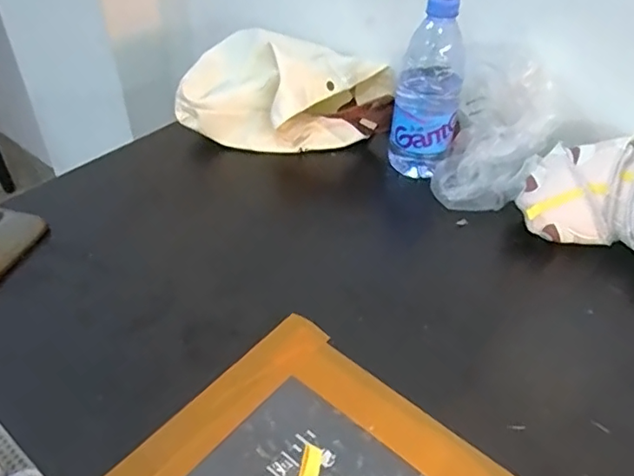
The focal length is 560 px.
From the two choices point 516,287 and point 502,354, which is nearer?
point 502,354

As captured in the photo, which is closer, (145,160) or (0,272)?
(0,272)

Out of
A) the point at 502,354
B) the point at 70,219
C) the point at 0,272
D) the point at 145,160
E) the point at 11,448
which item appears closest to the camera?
the point at 502,354

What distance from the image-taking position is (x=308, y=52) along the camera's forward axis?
2.392ft

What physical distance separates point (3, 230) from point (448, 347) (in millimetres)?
443

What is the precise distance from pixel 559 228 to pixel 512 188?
61mm

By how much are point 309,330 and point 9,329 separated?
25.5 cm

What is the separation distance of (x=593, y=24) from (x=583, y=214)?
0.729 ft

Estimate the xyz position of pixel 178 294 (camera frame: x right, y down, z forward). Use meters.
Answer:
(-0.127, 0.052, 0.509)

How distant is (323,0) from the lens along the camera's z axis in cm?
115.4

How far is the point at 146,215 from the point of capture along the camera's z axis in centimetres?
59.3

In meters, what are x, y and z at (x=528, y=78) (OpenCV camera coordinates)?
(0.219, -0.165, 0.576)

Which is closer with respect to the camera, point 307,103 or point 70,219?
point 70,219

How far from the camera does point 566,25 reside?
60.2 cm

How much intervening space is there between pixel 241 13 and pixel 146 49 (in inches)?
7.72

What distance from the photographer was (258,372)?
447 mm

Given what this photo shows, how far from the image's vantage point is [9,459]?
113.4 centimetres

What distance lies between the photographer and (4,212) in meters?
0.569

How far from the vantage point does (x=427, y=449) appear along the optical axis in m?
0.396

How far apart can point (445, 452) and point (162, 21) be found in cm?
90.0

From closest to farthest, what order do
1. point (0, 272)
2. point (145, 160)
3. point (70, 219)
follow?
point (0, 272) < point (70, 219) < point (145, 160)

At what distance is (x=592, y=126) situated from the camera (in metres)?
0.626

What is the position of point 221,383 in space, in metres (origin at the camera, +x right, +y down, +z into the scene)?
(-0.075, 0.114, 0.438)
